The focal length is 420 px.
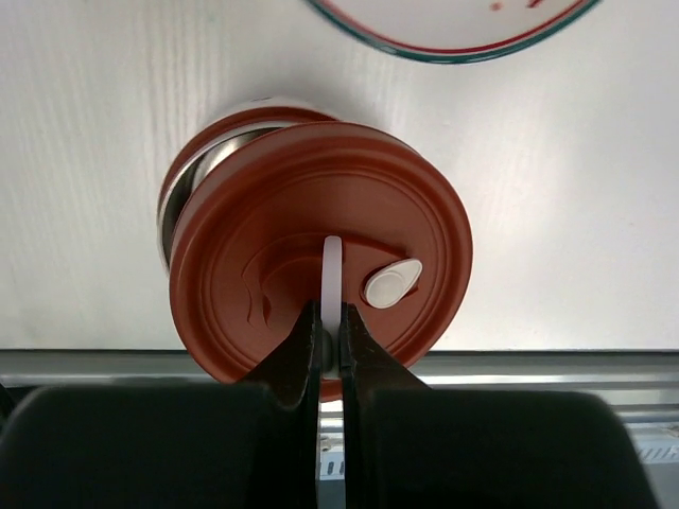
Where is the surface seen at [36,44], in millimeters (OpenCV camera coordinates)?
(-134, -94, 180)

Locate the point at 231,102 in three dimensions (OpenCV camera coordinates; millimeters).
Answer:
(-54, -77, 204)

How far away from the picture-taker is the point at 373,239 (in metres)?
0.15

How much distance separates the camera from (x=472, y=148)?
0.766 feet

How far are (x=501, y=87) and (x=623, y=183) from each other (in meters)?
0.11

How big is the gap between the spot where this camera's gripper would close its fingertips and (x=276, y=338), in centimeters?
2.4

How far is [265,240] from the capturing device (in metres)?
0.14

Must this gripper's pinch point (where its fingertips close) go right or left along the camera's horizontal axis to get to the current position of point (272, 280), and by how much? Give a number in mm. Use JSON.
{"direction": "left", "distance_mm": 22}

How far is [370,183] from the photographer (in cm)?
13.6

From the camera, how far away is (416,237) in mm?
150

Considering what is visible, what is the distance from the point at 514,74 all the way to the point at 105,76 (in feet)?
0.66

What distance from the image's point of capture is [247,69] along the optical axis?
197 mm

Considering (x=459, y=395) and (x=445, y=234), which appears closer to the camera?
(x=459, y=395)

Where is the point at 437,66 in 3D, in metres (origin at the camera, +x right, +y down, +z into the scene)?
(0.049, -0.097, 0.208)

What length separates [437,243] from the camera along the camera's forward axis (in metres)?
0.15

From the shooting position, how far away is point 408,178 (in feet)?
0.46

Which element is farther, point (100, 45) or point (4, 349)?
point (4, 349)

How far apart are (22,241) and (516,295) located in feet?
1.01

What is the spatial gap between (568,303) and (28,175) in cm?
35.0

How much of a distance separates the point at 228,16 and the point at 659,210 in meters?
0.29

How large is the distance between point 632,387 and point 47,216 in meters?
0.46

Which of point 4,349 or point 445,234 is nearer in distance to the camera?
point 445,234

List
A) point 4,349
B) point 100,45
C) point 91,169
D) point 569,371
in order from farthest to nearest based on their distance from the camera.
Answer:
point 569,371 > point 4,349 > point 91,169 > point 100,45

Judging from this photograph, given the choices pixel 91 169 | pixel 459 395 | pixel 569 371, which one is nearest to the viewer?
pixel 459 395

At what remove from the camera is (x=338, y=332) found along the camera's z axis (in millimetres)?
113

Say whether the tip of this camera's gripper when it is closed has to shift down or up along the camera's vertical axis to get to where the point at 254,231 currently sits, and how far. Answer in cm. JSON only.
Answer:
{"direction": "up", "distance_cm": 2.8}

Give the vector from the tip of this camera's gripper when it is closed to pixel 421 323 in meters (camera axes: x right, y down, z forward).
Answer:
(0.035, 0.008, 0.020)
